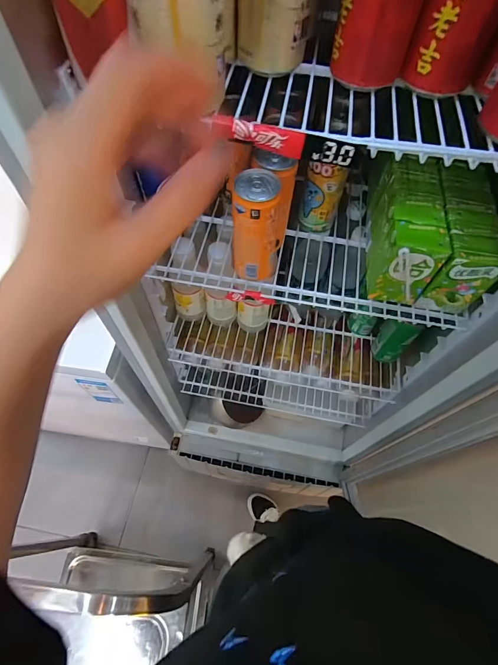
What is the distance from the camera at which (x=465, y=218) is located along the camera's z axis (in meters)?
0.428

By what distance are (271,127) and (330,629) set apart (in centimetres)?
48.6

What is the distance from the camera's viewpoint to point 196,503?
1.248 meters

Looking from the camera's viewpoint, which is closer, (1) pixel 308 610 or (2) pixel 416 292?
(1) pixel 308 610

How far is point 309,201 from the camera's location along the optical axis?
1.652 feet

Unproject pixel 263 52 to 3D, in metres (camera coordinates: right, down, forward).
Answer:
(0.013, -0.257, 0.315)

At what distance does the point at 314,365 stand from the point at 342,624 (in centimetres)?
47.1

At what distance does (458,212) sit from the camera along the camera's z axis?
43.3cm

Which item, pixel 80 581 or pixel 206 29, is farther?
pixel 80 581

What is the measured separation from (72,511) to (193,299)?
988 mm

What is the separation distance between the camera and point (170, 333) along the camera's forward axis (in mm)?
718

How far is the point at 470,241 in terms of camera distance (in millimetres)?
408

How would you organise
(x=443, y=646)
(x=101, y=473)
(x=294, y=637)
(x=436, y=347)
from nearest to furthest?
(x=443, y=646), (x=294, y=637), (x=436, y=347), (x=101, y=473)

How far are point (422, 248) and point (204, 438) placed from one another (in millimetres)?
862

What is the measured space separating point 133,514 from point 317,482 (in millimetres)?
690

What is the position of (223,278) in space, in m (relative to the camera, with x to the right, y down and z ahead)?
(-0.037, -0.079, 0.505)

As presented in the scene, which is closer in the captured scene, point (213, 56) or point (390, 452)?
point (213, 56)

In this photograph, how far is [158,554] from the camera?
1.159 meters

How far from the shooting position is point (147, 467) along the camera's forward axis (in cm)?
132.5

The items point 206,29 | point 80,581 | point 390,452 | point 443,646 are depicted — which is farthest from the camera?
point 80,581

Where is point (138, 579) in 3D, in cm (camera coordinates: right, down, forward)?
(-34.6, 77.4, 107.9)

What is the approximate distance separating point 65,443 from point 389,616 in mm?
1179

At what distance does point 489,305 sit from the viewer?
454 millimetres
